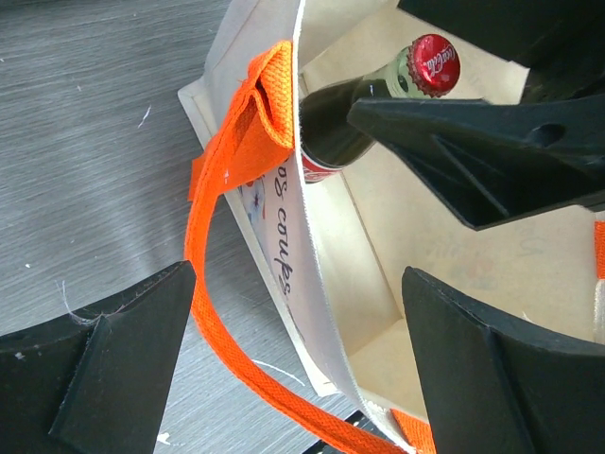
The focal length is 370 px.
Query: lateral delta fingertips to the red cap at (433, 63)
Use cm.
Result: For the red cap at (433, 63): 5.9 cm right.
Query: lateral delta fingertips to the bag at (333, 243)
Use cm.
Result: For the bag at (333, 243): 3.5 cm right.
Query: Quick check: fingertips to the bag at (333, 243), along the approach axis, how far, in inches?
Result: Something like 6.6 in.
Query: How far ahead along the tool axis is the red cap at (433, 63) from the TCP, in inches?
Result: 3.0 in ahead.
